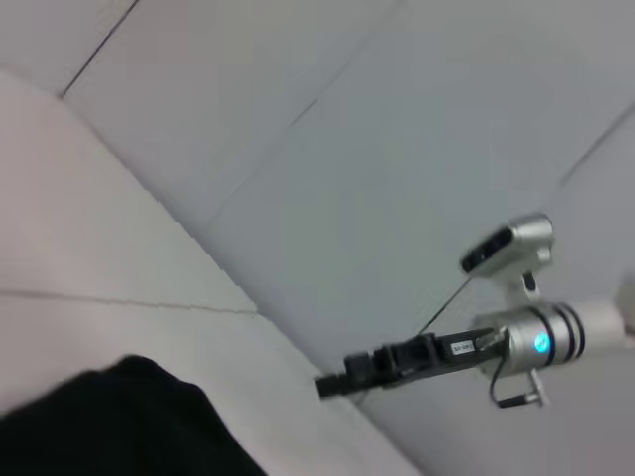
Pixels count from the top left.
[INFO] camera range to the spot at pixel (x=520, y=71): 831 mm.
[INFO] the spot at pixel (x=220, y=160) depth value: 974 mm.
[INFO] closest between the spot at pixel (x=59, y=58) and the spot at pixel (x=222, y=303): The spot at pixel (x=222, y=303).
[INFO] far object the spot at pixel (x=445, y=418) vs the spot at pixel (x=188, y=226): The spot at pixel (x=188, y=226).
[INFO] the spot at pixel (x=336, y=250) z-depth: 900 mm.
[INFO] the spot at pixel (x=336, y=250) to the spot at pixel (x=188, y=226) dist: 256 mm.
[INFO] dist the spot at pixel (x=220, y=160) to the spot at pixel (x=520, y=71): 464 mm.
